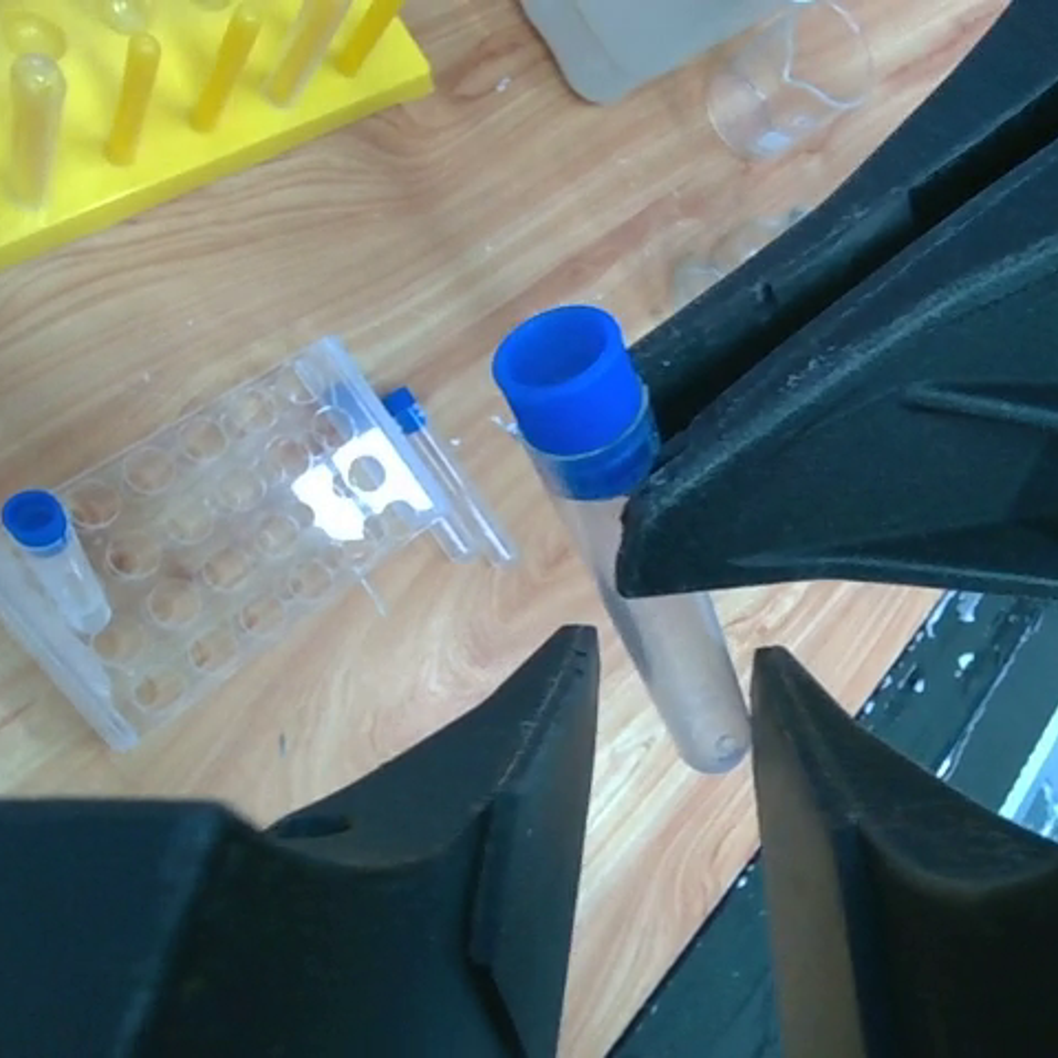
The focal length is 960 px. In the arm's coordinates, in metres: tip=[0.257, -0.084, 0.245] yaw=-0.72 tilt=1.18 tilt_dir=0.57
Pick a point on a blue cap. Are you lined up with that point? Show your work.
Blue cap: at (29, 512)
Spot straight below the gripper: (307, 705)
Offset right in the image ~ -0.091 m
Offset up in the image ~ 0.040 m
Image right, in the arm's axes = (cos(yaw), sin(yaw)) = (cos(-0.72), sin(-0.72)) = (0.752, -0.659)
Image up, in the arm's axes = (-sin(yaw), cos(yaw)) = (0.659, 0.752)
Move = offset right * image right + offset up * image up = -0.091 * (0.752, -0.659) + 0.040 * (0.659, 0.752) = (-0.042, 0.090) m
Target = tip + move = (0.257, -0.084) + (-0.042, 0.090) = (0.215, 0.006) m
Distance to move = sqrt((-0.042)**2 + 0.090**2) = 0.099 m
Lined up (within 0.02 m)? 0.099 >= 0.02, so no
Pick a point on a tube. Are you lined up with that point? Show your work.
Tube: at (569, 380)
Spot straight below the gripper: (307, 705)
Offset right in the image ~ -0.046 m (measured in the arm's xy plane; from this camera angle, the point appears right of the landing spot)
Offset up in the image ~ 0.019 m
Image right, in the arm's axes = (cos(yaw), sin(yaw)) = (cos(-0.72), sin(-0.72)) = (0.752, -0.659)
Image up, in the arm's axes = (-sin(yaw), cos(yaw)) = (0.659, 0.752)
Move = offset right * image right + offset up * image up = -0.046 * (0.752, -0.659) + 0.019 * (0.659, 0.752) = (-0.022, 0.045) m
Target = tip + move = (0.257, -0.084) + (-0.022, 0.045) = (0.235, -0.039) m
Distance to move = sqrt((-0.022)**2 + 0.045**2) = 0.050 m
Lined up (within 0.02 m)? 0.050 >= 0.02, so no
